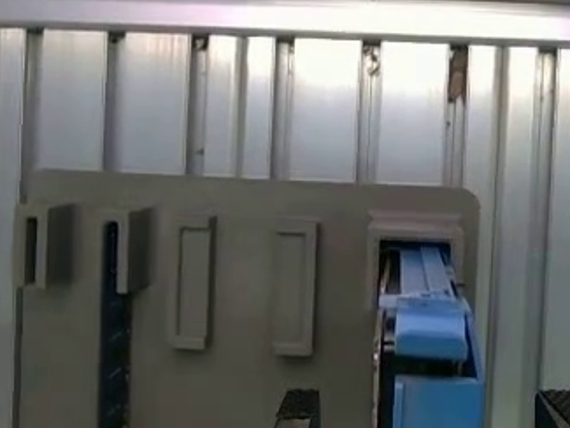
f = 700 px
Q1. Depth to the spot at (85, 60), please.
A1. Approx. 0.337 m.

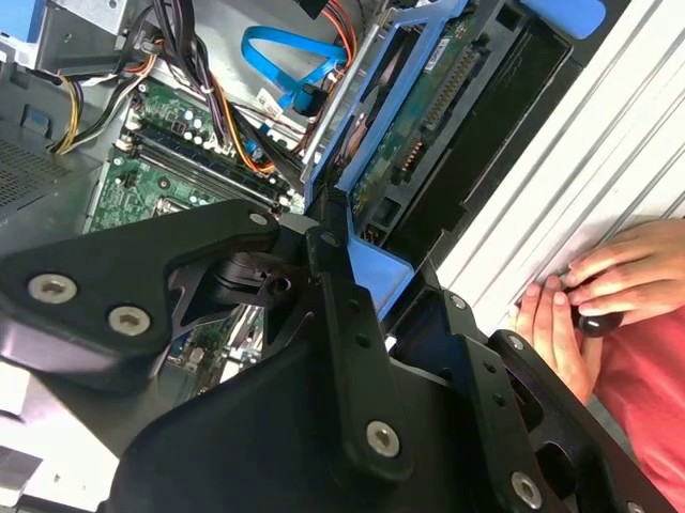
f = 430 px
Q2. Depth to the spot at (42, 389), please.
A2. Approx. 0.062 m.

